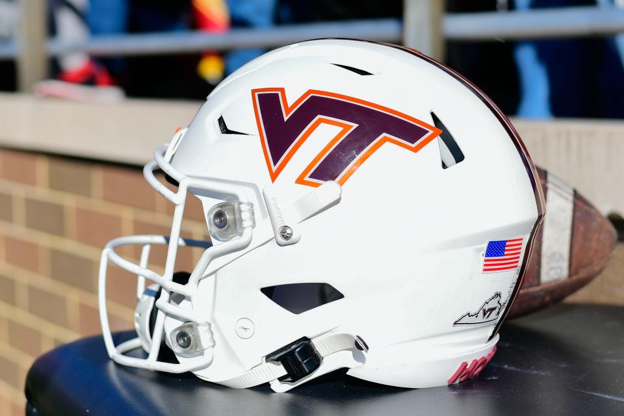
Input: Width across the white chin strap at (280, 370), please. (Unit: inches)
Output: 0.9 inches
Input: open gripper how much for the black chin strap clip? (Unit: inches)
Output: 1.1 inches
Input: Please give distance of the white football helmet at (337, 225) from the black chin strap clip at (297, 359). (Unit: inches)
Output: 4.4 inches
